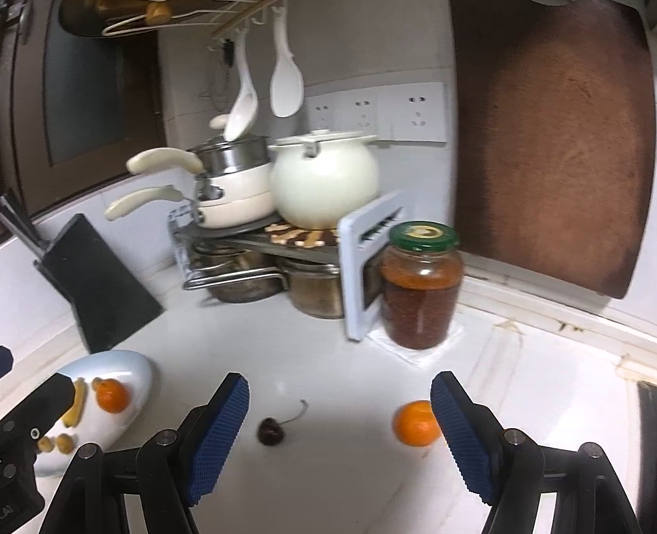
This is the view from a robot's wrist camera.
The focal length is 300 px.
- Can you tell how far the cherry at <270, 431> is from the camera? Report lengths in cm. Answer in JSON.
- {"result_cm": 25.3}
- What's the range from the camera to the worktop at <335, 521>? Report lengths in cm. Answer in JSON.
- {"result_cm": 18.2}
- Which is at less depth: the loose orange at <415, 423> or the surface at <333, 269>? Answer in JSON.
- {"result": "loose orange at <415, 423>"}
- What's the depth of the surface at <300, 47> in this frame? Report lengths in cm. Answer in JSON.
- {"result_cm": 45.0}
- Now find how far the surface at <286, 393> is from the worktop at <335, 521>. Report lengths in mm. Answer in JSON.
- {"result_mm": 164}
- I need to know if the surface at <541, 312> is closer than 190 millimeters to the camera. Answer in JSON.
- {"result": false}
